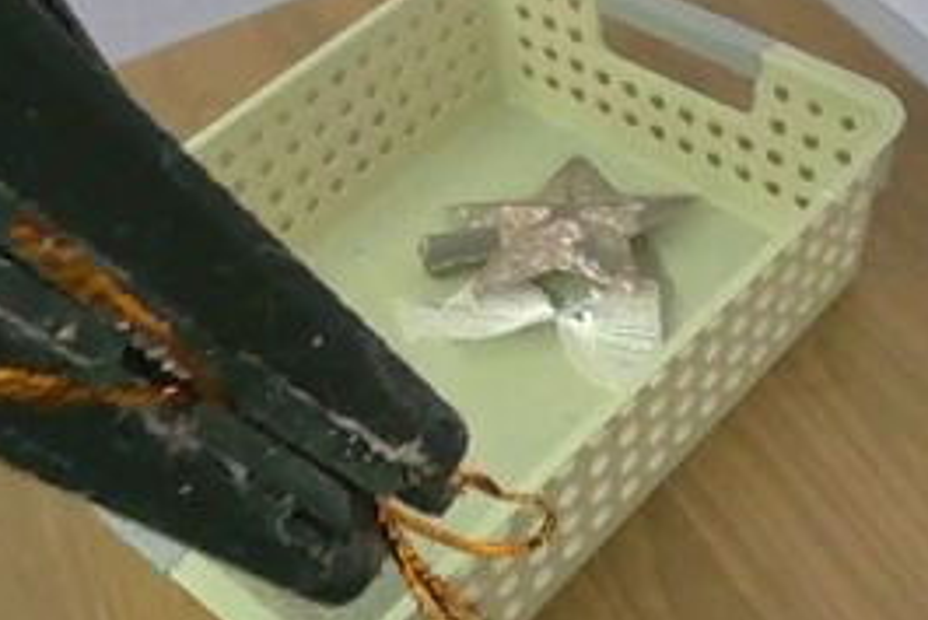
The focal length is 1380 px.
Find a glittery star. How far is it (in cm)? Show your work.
Location: (576, 225)
Endpoints: (460, 224), (653, 224)
Span in pixels = 653 - 460 = 193 px
True span ≈ 8.0 cm
Depth = focal length · true span / span in pixels = 1380 · 8.0 / 193 = 57.2 cm
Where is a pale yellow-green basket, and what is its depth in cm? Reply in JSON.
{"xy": [481, 75], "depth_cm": 62.2}
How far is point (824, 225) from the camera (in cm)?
47.2
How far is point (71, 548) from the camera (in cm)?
50.1
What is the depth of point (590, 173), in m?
0.595
